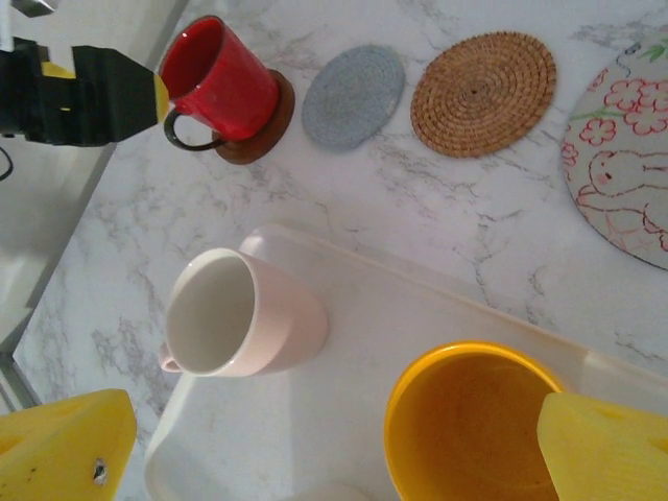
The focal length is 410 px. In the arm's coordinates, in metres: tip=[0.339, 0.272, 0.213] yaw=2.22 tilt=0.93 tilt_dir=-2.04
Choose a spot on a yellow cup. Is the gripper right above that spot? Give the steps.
Yellow cup: pixel (470, 428)
Where the gripper would land: (493, 414)
Gap right in the image ≈ -0.015 m
Gap up in the image ≈ -0.008 m
Image right, in the arm's axes = (cos(yaw), sin(yaw)) = (cos(2.22), sin(2.22)) = (-0.605, 0.797)
Image up, in the arm's axes = (-sin(yaw), cos(yaw)) = (-0.797, -0.605)
Move = gap right · image right + gap up · image up = -0.015 · (-0.605, 0.797) + (-0.008) · (-0.797, -0.605) = (0.015, -0.007) m
New position = tip + move = (0.339, 0.272) + (0.015, -0.007) = (0.354, 0.265) m
Distance to move = √(0.015² + (-0.007)²) = 0.017 m
Lined up (within 0.02 m)? 0.017 < 0.02, so yes
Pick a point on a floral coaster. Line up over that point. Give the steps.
Floral coaster: pixel (626, 146)
Where the gripper would land: (493, 414)
Gap right in the image ≈ 0.099 m
Gap up in the image ≈ 0.156 m
Image right, in the arm's axes = (cos(yaw), sin(yaw)) = (cos(2.22), sin(2.22)) = (-0.605, 0.797)
Image up, in the arm's axes = (-sin(yaw), cos(yaw)) = (-0.797, -0.605)
Move = gap right · image right + gap up · image up = 0.099 · (-0.605, 0.797) + 0.156 · (-0.797, -0.605) = (-0.184, -0.015) m
New position = tip + move = (0.339, 0.272) + (-0.184, -0.015) = (0.155, 0.257) m
Distance to move = √((-0.184)² + (-0.015)²) = 0.185 m
Lined up before the move (within 0.02 m)? 0.185 ≥ 0.02, so no
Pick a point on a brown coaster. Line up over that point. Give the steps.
Brown coaster: pixel (262, 137)
Where the gripper would land: (493, 414)
Gap right in the image ≈ -0.192 m
Gap up in the image ≈ 0.265 m
Image right, in the arm's axes = (cos(yaw), sin(yaw)) = (cos(2.22), sin(2.22)) = (-0.605, 0.797)
Image up, in the arm's axes = (-sin(yaw), cos(yaw)) = (-0.797, -0.605)
Move = gap right · image right + gap up · image up = -0.192 · (-0.605, 0.797) + 0.265 · (-0.797, -0.605) = (-0.095, -0.313) m
New position = tip + move = (0.339, 0.272) + (-0.095, -0.313) = (0.244, -0.041) m
Distance to move = √((-0.095)² + (-0.313)²) = 0.327 m
Lined up before the move (within 0.02 m)? 0.327 ≥ 0.02, so no
